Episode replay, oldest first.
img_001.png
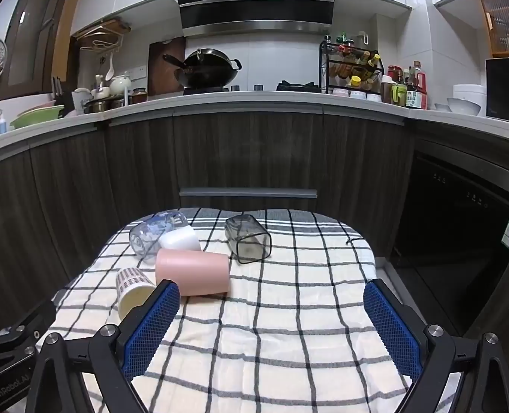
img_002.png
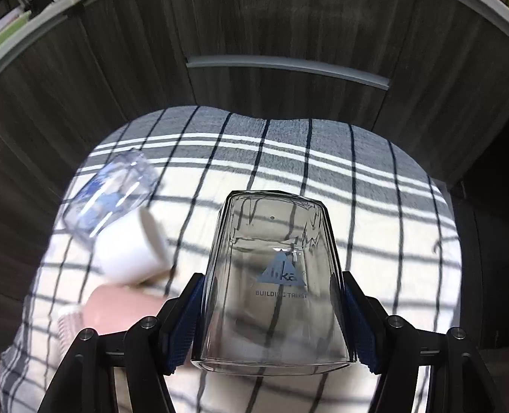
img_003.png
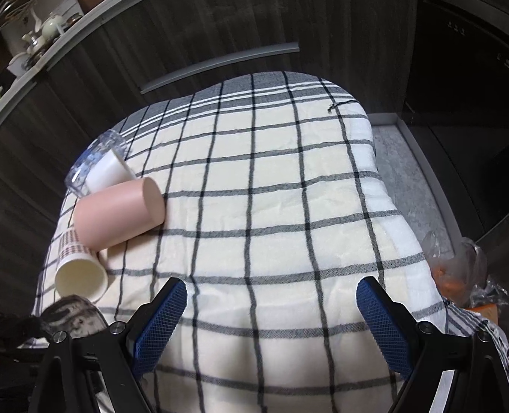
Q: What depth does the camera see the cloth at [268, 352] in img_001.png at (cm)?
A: about 23.6 cm
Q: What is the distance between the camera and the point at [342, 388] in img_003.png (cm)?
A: about 13.2 cm
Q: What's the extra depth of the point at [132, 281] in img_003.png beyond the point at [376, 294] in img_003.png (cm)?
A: about 14.9 cm
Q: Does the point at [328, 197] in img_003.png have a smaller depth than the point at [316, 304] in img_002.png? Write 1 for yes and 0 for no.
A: 0
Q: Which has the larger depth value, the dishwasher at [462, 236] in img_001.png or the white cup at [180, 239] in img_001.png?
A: the dishwasher
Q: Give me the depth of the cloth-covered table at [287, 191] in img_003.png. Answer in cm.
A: about 24.6 cm
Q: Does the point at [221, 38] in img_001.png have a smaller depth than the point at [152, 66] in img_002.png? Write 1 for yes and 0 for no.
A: 0
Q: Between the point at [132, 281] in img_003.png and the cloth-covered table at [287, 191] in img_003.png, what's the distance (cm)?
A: about 20.7 cm
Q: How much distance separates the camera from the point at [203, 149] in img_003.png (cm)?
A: about 32.0 cm
